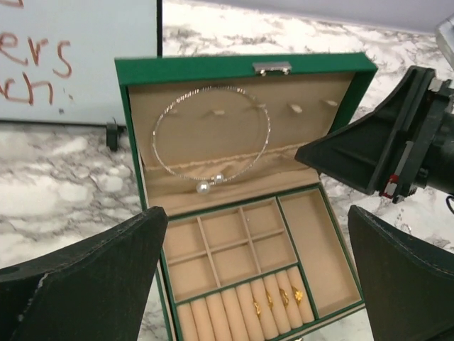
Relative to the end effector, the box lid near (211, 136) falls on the left.
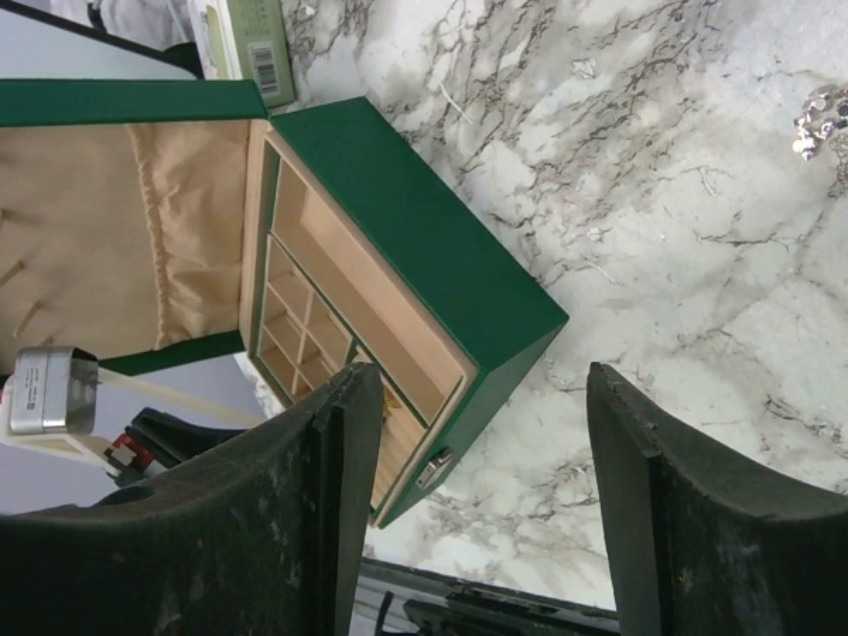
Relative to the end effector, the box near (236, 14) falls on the left.
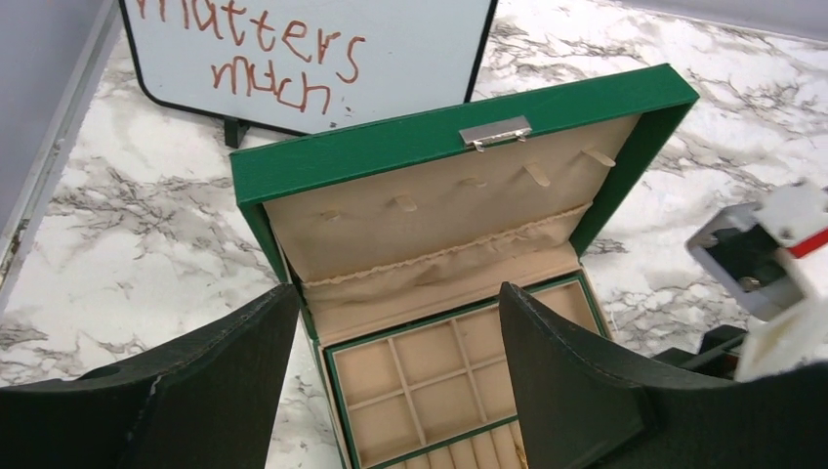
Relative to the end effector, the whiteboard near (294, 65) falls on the left.
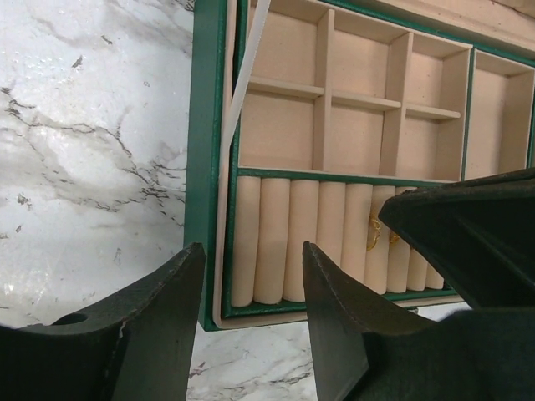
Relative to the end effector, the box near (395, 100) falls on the right.
